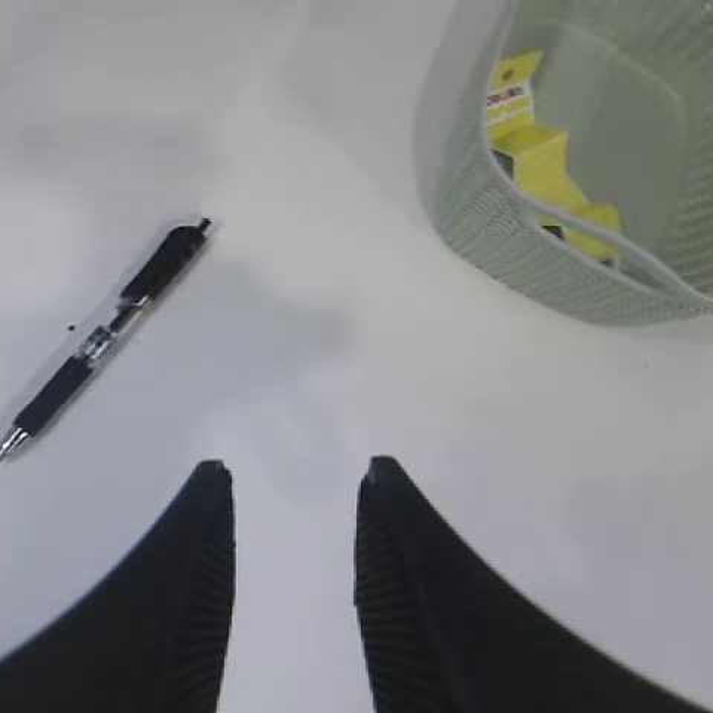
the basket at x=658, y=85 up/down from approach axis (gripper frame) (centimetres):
2.3 up
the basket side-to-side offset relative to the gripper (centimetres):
22.8 to the right
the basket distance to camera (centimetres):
44.4
